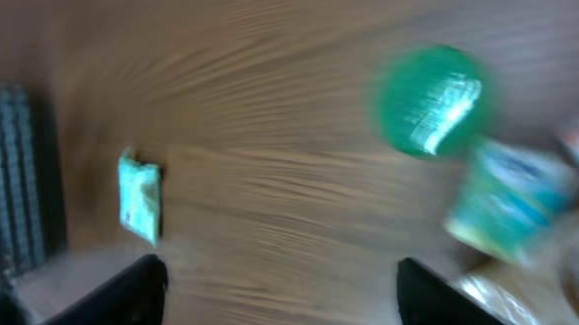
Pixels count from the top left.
[request] Which side of the frame must the green lid be shifted toward so it is in line with the gripper?
(A) left (B) right
[reply] (A)
[request] To put the green packet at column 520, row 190 at the green lid, which way in the frame must it move? Pick up or down.
(A) down (B) up
[reply] (B)
[request] right or left: which way should the green packet be moved, in this photo, to come into line with the gripper?
(A) left (B) right
[reply] (A)
